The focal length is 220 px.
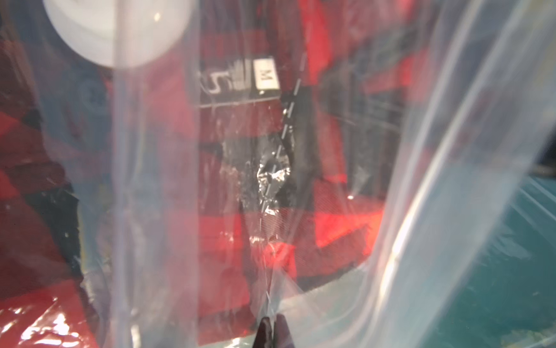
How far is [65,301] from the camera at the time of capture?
96mm

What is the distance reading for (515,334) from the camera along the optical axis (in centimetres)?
24.7

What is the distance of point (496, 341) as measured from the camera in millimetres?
241

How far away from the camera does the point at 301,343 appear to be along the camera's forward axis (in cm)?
12.5

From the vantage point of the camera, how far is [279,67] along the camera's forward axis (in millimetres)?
82

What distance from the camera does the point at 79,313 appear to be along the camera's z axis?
0.321ft
